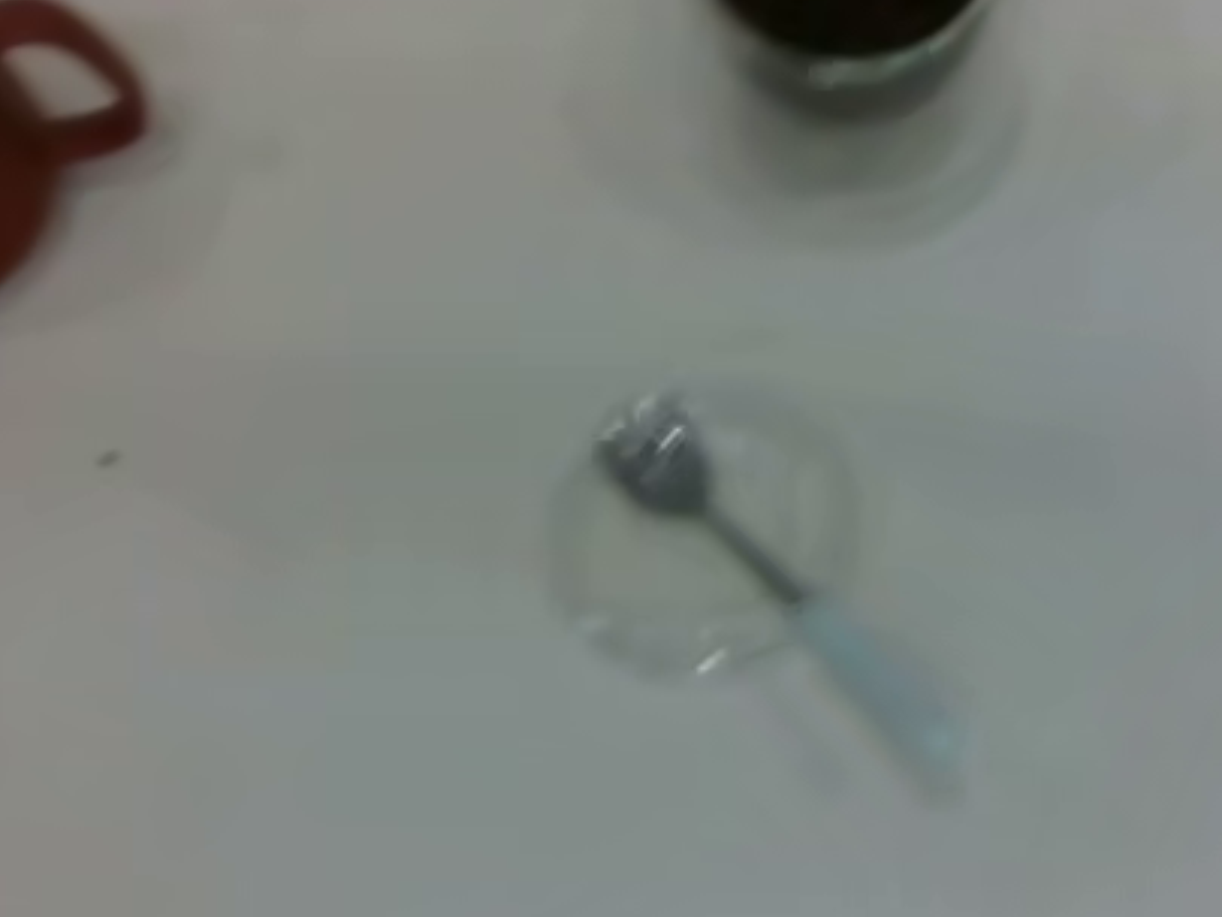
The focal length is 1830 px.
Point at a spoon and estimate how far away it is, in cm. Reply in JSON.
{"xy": [653, 453], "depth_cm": 52.5}
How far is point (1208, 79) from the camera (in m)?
0.547
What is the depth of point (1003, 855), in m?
0.482
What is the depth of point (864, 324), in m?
0.534
